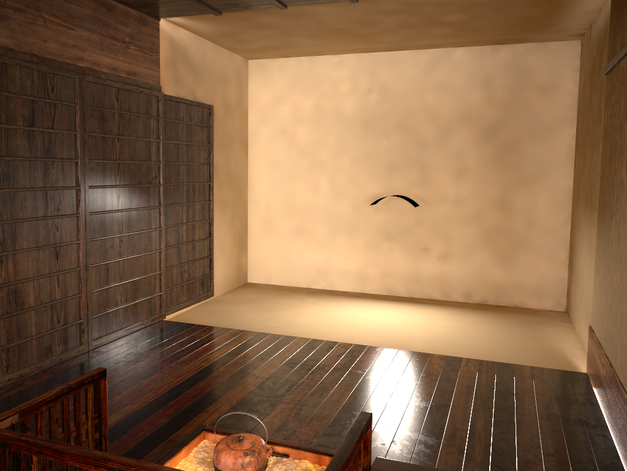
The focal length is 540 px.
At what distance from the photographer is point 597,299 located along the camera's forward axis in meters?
3.54

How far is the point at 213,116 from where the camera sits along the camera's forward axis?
18.4ft

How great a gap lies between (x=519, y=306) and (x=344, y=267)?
6.22 feet

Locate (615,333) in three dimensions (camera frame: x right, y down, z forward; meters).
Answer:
(1.62, 0.61, 2.92)

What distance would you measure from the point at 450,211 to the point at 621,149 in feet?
9.00

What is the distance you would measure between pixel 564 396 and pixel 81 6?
4.08m

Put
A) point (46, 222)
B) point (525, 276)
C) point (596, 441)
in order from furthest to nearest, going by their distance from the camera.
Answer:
point (525, 276)
point (46, 222)
point (596, 441)

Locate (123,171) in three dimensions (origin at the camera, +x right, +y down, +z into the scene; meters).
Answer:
(-1.50, -0.38, 4.29)

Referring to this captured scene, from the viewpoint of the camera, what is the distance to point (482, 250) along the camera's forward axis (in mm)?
5641

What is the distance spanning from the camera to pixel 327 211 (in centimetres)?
618

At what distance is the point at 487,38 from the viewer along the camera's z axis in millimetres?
5191

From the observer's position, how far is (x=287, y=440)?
273 cm

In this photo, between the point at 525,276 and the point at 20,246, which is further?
the point at 525,276

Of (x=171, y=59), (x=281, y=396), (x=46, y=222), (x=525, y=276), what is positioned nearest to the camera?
(x=281, y=396)

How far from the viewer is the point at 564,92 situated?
17.3 feet

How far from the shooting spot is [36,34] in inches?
135

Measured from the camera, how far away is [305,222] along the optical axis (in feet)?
20.6

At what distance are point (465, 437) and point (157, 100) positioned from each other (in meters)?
3.54

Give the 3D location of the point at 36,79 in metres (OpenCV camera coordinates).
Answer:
(-1.77, -0.90, 3.47)

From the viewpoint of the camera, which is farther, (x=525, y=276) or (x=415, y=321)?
(x=525, y=276)

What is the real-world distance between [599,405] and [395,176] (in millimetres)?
3213

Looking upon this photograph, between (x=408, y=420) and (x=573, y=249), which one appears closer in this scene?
(x=408, y=420)

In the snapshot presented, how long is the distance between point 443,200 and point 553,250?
1180 mm
